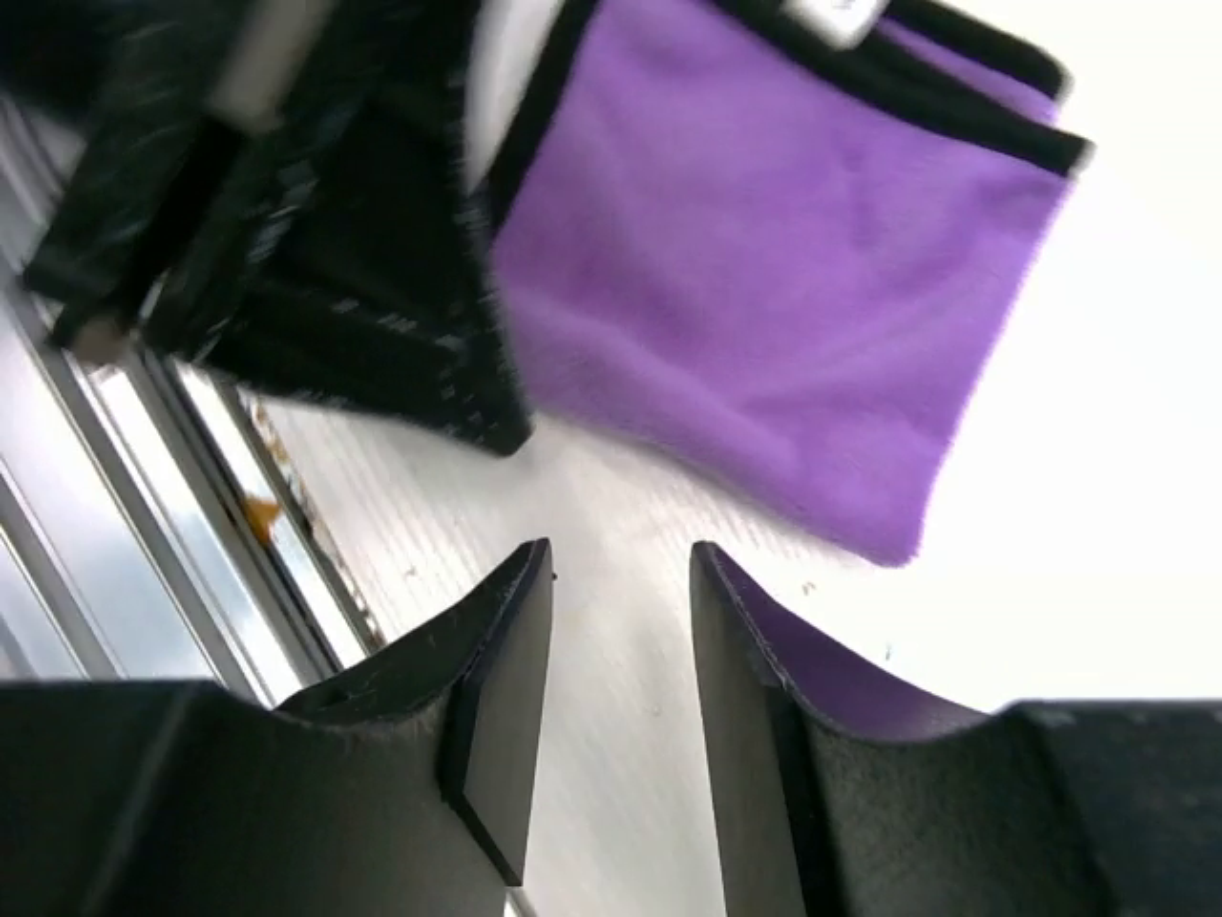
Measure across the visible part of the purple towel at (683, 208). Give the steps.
Actual size ≈ 14.2 cm
Edges: (508, 134), (994, 339)
Size in pixels = sqrt((994 - 508)^2 + (339 - 134)^2) = 527 px
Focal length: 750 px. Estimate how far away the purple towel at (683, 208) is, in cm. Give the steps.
Distance = focal length * actual size / size in pixels = 750 * 14.2 / 527 = 20.2 cm
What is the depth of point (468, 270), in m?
0.147
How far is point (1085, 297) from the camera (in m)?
0.231
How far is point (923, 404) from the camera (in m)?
0.203
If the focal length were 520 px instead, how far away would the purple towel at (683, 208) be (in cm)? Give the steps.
Distance = focal length * actual size / size in pixels = 520 * 14.2 / 527 = 14.0 cm
